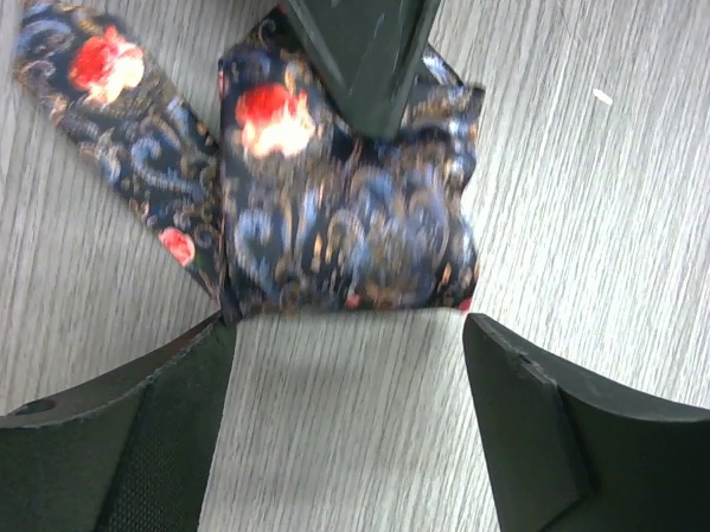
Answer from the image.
Operator: Camera distance of the point at (451, 357)?
Robot: 16.8 cm
Operator: Under 20 cm from the camera, the point at (242, 200)?
Robot: Yep
Operator: Which one's nearer, the point at (65, 405) or the point at (391, 325)?
Robot: The point at (65, 405)
